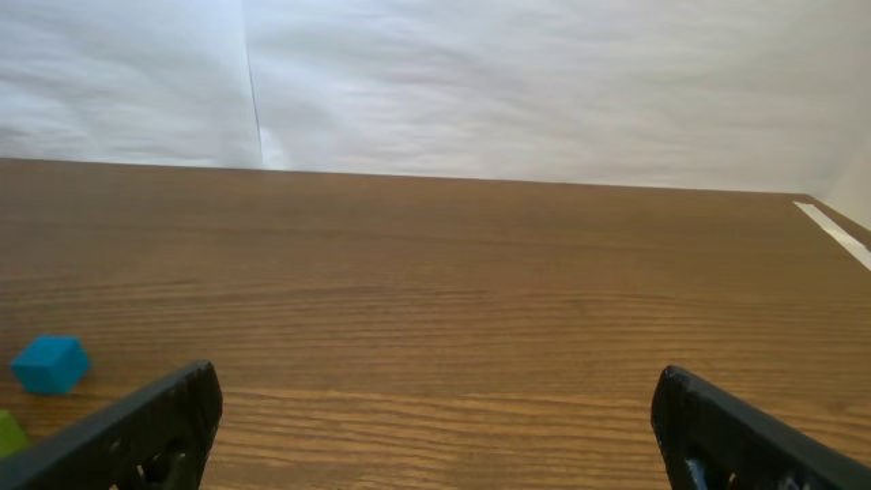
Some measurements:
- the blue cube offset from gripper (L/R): Left by 0.253 m.
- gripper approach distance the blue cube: 0.141 m.
